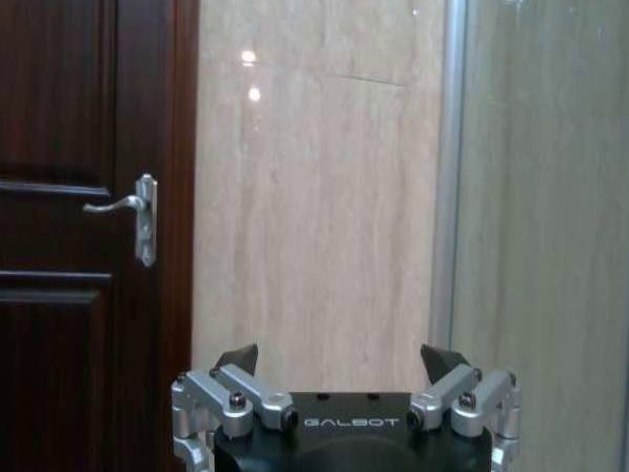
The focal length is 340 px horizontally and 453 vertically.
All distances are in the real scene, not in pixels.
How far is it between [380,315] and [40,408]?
76.4 centimetres

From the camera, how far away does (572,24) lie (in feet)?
1.587

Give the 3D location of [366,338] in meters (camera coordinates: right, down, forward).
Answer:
(0.114, 0.167, 0.741)

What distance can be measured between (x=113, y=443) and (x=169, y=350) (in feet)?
0.917

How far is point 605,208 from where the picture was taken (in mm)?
414

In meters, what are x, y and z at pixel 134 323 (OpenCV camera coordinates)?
(-0.403, 0.148, 0.774)

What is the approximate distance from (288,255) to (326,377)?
21.5 cm

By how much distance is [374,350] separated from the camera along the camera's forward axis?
74.5cm

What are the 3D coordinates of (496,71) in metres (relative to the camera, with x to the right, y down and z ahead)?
(0.350, -0.237, 0.646)

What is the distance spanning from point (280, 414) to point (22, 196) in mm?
862

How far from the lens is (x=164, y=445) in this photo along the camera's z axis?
68.9 cm

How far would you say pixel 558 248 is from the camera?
0.481 meters

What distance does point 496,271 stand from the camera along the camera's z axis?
2.024 ft

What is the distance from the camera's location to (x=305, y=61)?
27.43 inches

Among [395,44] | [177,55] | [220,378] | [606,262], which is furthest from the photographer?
[395,44]

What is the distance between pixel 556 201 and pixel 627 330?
0.532ft

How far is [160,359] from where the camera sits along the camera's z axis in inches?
26.52

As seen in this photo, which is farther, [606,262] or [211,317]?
[211,317]

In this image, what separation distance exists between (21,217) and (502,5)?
1037 mm

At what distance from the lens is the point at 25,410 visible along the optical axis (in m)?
0.758

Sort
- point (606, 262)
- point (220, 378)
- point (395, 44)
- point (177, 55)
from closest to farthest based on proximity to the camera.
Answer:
point (220, 378) → point (606, 262) → point (177, 55) → point (395, 44)

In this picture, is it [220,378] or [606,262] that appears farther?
[606,262]

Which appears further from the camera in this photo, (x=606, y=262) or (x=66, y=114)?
(x=66, y=114)
